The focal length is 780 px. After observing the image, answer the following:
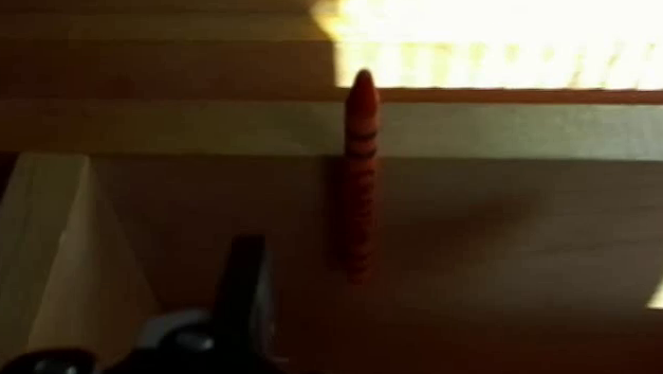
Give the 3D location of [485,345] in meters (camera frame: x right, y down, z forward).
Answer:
(0.051, 0.053, 0.259)

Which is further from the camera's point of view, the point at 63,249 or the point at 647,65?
the point at 647,65

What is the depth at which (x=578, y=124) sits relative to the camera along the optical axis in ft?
0.610

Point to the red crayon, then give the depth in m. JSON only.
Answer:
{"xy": [361, 174], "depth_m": 0.185}

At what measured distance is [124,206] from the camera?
8.12 inches

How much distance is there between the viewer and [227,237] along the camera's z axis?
0.707 ft

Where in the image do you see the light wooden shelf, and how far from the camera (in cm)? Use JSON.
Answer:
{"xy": [555, 131], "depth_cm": 18.5}

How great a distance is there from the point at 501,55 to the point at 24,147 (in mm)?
227

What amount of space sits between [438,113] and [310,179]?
0.036 metres

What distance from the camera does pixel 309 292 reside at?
237 millimetres

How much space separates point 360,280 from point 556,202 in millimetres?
63

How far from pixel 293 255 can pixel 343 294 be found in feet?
0.080

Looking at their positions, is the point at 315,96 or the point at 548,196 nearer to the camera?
the point at 548,196

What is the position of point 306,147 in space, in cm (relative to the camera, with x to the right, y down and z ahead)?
(-0.6, -1.0, 18.9)

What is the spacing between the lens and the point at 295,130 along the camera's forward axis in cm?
19.3

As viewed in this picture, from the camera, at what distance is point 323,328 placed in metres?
0.255

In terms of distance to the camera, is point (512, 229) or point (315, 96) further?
point (315, 96)

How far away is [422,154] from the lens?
0.601ft

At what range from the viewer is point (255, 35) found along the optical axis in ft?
1.174
